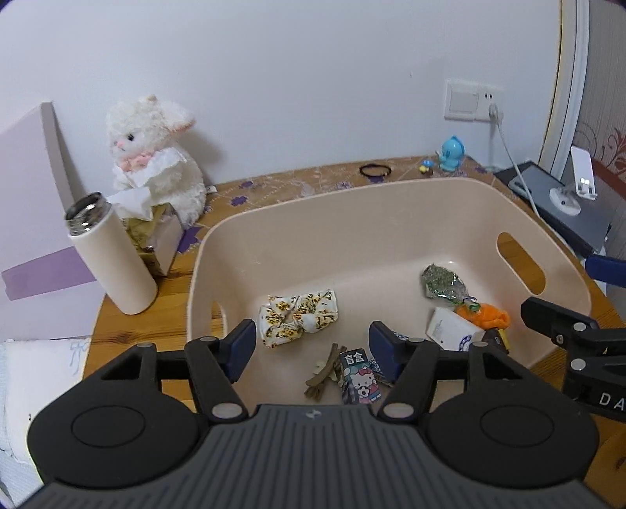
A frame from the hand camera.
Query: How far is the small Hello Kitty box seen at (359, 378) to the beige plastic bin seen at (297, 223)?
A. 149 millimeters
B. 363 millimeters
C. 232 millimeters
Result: A.
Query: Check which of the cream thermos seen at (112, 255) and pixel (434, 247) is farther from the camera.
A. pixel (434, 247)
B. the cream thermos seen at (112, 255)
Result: A.
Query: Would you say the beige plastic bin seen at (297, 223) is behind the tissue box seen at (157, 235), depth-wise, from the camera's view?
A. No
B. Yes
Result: A.
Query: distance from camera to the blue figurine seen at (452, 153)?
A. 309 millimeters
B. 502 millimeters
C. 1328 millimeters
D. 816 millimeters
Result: B.
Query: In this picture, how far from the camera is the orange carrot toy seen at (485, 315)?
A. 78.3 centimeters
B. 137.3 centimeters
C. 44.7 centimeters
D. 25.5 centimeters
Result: D.
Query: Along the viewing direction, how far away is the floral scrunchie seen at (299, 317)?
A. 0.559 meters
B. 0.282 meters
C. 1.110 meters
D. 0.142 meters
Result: B.
